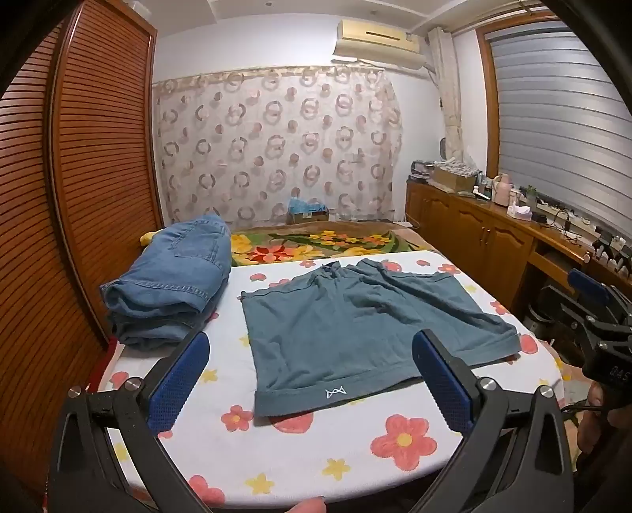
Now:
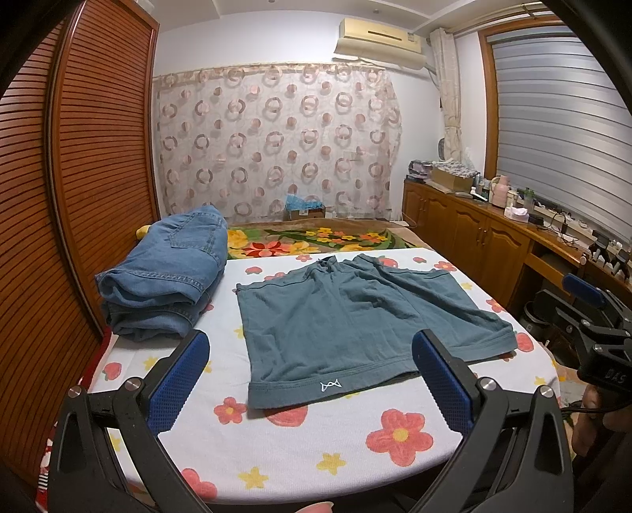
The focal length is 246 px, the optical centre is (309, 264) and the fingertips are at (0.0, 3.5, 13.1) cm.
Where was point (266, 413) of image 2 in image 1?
[272, 420]
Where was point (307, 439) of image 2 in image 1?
[312, 445]
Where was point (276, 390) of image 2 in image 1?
[281, 398]
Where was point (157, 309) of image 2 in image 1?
[162, 318]
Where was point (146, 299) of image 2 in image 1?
[151, 309]
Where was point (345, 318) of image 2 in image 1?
[348, 325]
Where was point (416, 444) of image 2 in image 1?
[419, 449]
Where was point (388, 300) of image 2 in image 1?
[392, 305]
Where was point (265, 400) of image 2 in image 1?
[271, 408]
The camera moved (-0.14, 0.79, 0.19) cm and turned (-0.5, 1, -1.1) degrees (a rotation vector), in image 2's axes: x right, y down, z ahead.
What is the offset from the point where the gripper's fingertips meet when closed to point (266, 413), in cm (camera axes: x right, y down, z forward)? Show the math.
Same point in image 1: (272, 420)
Lens distortion: too large to triangulate
Depth by eye: about 21.5 cm
Right of the camera: about -4.4 cm
Down from the camera: about 15.2 cm
Offset = (right, down, depth) - fingertips = (-4.4, 15.2, 21.5) - (0.0, 3.5, 13.1) = (-4.4, 11.7, 8.4) cm
Between the fingers? no
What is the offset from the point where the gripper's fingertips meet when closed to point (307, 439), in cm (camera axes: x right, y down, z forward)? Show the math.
Same point in image 1: (312, 445)
Lens distortion: too large to triangulate
Depth by eye: about 18.9 cm
Right of the camera: about -0.2 cm
Down from the camera: about 16.4 cm
Offset = (right, down, depth) - fingertips = (-0.2, 16.4, 18.9) - (0.0, 3.5, 13.1) = (-0.2, 12.9, 5.8) cm
Between the fingers? no
